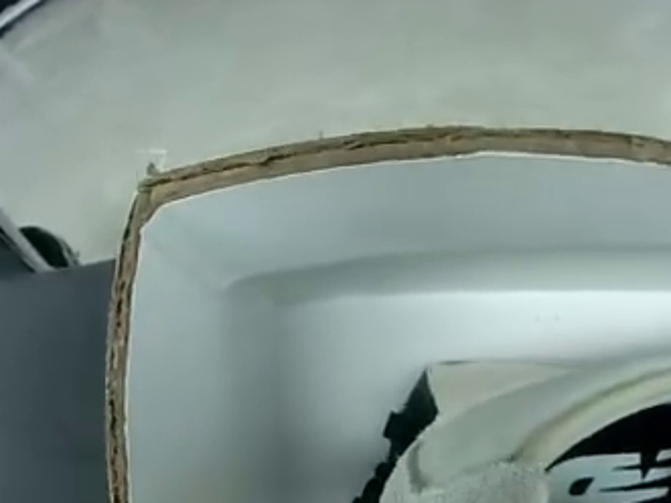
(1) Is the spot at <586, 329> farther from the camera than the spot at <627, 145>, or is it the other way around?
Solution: The spot at <586, 329>
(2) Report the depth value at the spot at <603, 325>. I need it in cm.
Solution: 14.3 centimetres
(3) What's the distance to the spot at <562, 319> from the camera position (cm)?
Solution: 14.7 centimetres
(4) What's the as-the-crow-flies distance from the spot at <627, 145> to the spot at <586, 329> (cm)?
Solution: 10.0 centimetres
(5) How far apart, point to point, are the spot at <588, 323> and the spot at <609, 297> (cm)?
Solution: 1.5 centimetres
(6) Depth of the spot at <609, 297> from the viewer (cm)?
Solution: 14.5 centimetres
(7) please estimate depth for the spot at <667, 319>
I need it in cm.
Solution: 13.7 centimetres
